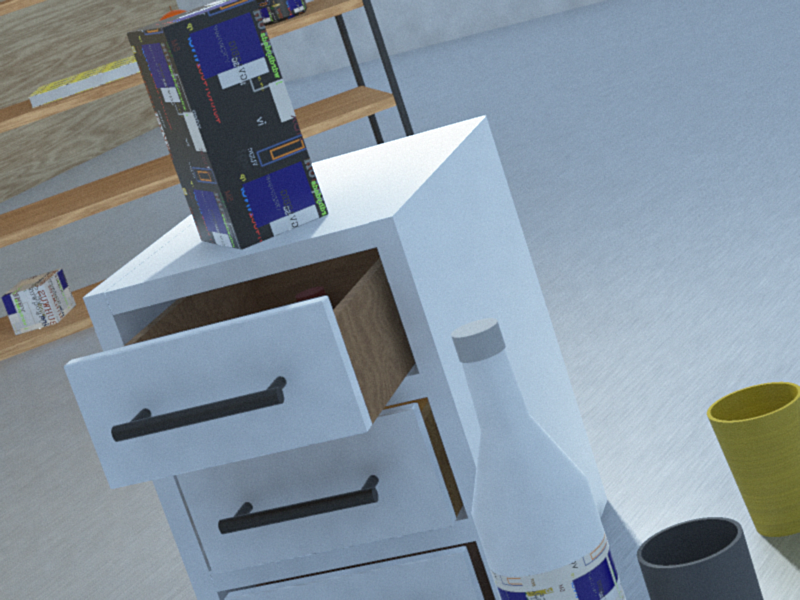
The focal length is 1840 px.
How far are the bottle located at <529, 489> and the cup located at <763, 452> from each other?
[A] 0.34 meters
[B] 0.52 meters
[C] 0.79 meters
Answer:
[A]
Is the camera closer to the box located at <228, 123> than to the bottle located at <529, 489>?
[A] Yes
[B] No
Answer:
[B]
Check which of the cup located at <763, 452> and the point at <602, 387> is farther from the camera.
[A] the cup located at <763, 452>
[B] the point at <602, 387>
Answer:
[B]
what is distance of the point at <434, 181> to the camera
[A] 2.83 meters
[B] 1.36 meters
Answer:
[B]
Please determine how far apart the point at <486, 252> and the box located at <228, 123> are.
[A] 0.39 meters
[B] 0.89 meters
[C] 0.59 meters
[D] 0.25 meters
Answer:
[D]
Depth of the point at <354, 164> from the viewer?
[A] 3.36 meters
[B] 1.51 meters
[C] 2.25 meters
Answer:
[B]
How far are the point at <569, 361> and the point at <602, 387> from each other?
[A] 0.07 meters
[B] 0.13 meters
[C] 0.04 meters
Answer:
[B]
